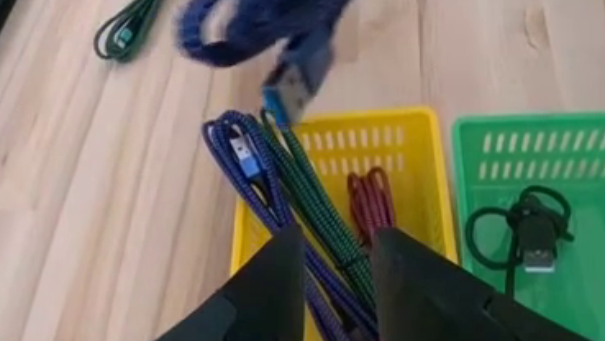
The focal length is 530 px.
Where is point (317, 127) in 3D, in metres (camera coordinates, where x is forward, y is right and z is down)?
(0.314, 0.009, -0.026)

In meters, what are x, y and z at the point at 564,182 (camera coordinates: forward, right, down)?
(0.321, 0.158, 0.007)

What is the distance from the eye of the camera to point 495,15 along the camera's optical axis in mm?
405

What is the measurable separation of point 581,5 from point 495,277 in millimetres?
251

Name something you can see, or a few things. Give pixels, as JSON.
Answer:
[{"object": "blue cable", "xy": [289, 0]}]

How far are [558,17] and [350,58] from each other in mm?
157

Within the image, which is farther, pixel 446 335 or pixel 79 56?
pixel 79 56

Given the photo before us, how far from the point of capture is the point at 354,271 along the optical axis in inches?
11.13

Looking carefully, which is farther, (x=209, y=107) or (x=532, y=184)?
(x=209, y=107)

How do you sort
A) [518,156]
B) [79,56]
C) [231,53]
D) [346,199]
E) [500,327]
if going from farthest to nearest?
1. [79,56]
2. [346,199]
3. [518,156]
4. [231,53]
5. [500,327]

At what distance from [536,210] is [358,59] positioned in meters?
0.19

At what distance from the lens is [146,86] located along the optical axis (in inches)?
16.82

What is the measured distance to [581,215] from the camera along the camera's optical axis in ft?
1.04

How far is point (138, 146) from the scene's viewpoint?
0.40 metres

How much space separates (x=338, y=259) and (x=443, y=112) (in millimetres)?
142

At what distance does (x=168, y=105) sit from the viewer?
16.23 inches

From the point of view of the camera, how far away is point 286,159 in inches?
11.51

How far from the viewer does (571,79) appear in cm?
36.6
